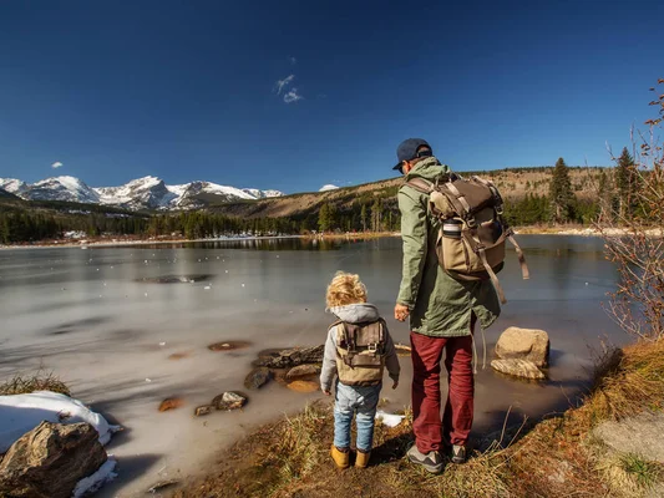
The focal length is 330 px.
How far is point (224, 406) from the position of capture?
15.5ft

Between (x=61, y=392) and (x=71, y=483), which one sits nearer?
(x=71, y=483)

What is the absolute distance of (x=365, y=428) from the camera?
2.81 m

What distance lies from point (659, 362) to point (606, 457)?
1.23 meters

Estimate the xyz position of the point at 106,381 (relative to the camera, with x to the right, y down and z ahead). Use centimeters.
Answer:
(-390, 230, 571)

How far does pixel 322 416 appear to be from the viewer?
4.00 m

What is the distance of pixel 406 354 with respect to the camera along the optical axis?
6556 millimetres

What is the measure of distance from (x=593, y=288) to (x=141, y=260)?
111ft

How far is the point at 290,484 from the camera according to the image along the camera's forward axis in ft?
9.32

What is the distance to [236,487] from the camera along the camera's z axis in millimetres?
3114

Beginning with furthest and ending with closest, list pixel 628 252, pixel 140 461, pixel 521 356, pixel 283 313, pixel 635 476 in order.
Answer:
1. pixel 283 313
2. pixel 521 356
3. pixel 628 252
4. pixel 140 461
5. pixel 635 476

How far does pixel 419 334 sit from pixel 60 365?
7194 mm

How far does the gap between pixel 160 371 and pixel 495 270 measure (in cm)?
599

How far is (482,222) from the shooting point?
2.63m

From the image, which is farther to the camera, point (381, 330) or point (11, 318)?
point (11, 318)

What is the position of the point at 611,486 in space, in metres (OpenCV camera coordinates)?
(2.09, 1.78, 2.45)

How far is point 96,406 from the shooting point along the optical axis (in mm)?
4829

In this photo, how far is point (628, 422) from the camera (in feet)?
9.42

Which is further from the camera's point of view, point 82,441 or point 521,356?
point 521,356

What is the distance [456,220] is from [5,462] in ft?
14.1

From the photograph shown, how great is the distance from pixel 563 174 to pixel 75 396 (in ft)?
291

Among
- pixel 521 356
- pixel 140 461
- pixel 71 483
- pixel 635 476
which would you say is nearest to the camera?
pixel 635 476

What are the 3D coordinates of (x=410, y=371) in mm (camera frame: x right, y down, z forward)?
(1377, 2151, 5736)
